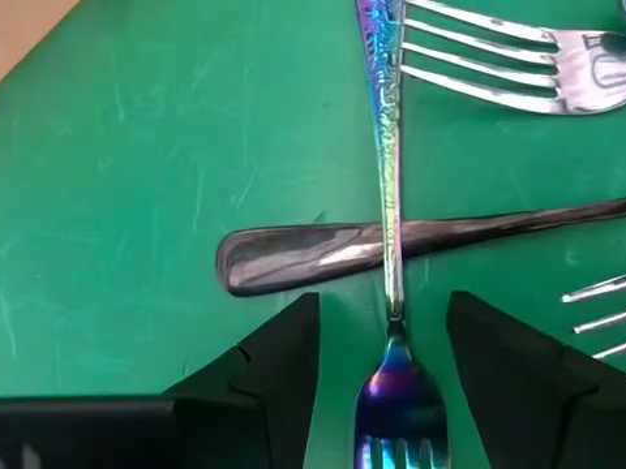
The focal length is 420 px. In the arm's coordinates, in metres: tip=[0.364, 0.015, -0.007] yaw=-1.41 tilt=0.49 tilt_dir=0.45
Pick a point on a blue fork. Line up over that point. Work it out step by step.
Blue fork: pixel (385, 196)
Going straight down, the gripper lands at: (386, 312)
Error right in the image ~ 0.000 m
Error up in the image ~ 0.029 m
Image right, in the arm's axes = (cos(yaw), sin(yaw)) = (cos(-1.41), sin(-1.41)) = (0.160, -0.987)
Image up, in the arm's axes = (-sin(yaw), cos(yaw)) = (0.987, 0.160)
Move = error right * image right + error up * image up = 0.000 * (0.160, -0.987) + 0.029 * (0.987, 0.160) = (0.029, 0.005) m
Target = tip + move = (0.364, 0.015) + (0.029, 0.005) = (0.393, 0.020) m
Distance to move = sqrt(0.029**2 + 0.005**2) = 0.029 m
Already lined up (within 0.02 m)? 0.029 >= 0.02, so no
